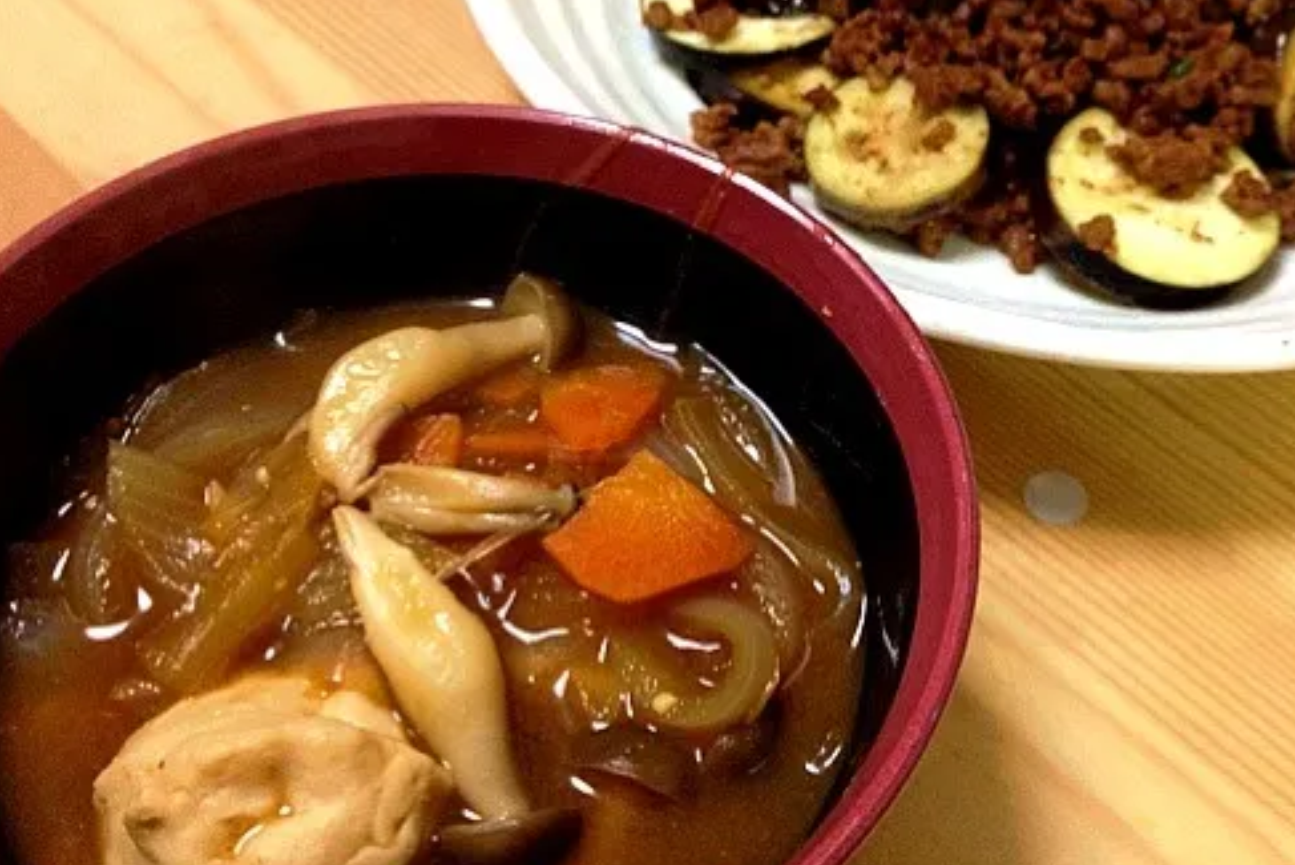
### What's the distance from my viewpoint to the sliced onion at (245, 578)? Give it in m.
around 0.305m

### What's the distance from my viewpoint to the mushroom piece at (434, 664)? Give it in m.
around 0.297m

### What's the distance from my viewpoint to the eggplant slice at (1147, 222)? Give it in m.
around 0.426m

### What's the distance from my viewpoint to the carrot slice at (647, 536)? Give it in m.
around 0.315m

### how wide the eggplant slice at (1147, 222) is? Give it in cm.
around 4.0cm

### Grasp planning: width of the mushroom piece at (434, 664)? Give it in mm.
around 14mm

